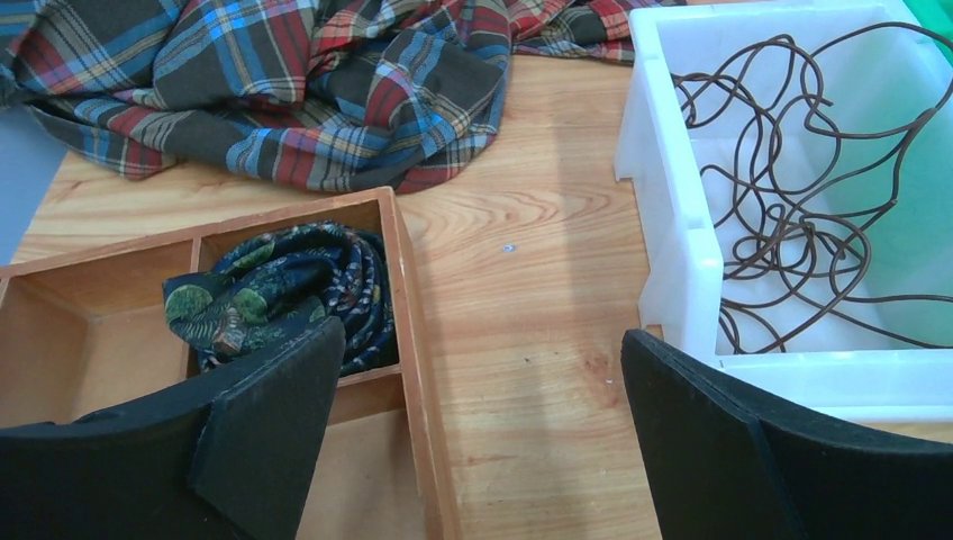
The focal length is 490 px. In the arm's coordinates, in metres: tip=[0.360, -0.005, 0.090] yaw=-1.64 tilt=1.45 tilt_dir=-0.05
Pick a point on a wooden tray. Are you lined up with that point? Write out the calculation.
Wooden tray: at (93, 353)
Where the gripper would land if lowered vertically: (499, 412)
Gap right in the image ≈ -0.196 m
Gap up in the image ≈ 0.024 m
Image right, in the arm's axes = (cos(yaw), sin(yaw)) = (cos(-1.64), sin(-1.64)) = (-0.069, -0.998)
Image up, in the arm's axes = (-sin(yaw), cos(yaw)) = (0.998, -0.069)
Move = gap right × image right + gap up × image up = -0.196 × (-0.069, -0.998) + 0.024 × (0.998, -0.069) = (0.037, 0.194) m
New position = tip + move = (0.360, -0.005) + (0.037, 0.194) = (0.397, 0.189) m
Distance to move = √(0.037² + 0.194²) = 0.197 m
Lined up (within 0.02 m)? 0.197 ≥ 0.02, so no
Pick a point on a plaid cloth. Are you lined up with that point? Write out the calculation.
Plaid cloth: at (332, 96)
Where the gripper would land if lowered vertically: (499, 412)
Gap right in the image ≈ -0.103 m
Gap up in the image ≈ 0.187 m
Image right, in the arm's axes = (cos(yaw), sin(yaw)) = (cos(-1.64), sin(-1.64)) = (-0.069, -0.998)
Image up, in the arm's axes = (-sin(yaw), cos(yaw)) = (0.998, -0.069)
Move = gap right × image right + gap up × image up = -0.103 × (-0.069, -0.998) + 0.187 × (0.998, -0.069) = (0.194, 0.090) m
New position = tip + move = (0.360, -0.005) + (0.194, 0.090) = (0.554, 0.085) m
Distance to move = √(0.194² + 0.090²) = 0.214 m
Lined up (within 0.02 m)? 0.214 ≥ 0.02, so no
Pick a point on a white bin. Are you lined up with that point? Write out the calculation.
White bin: at (864, 379)
Where the gripper would land if lowered vertically: (499, 412)
Gap right in the image ≈ 0.132 m
Gap up in the image ≈ -0.002 m
Image right, in the arm's axes = (cos(yaw), sin(yaw)) = (cos(-1.64), sin(-1.64)) = (-0.069, -0.998)
Image up, in the arm's axes = (-sin(yaw), cos(yaw)) = (0.998, -0.069)
Move = gap right × image right + gap up × image up = 0.132 × (-0.069, -0.998) + (-0.002) × (0.998, -0.069) = (-0.011, -0.132) m
New position = tip + move = (0.360, -0.005) + (-0.011, -0.132) = (0.349, -0.137) m
Distance to move = √((-0.011)² + (-0.132)²) = 0.132 m
Lined up (within 0.02 m)? 0.132 ≥ 0.02, so no
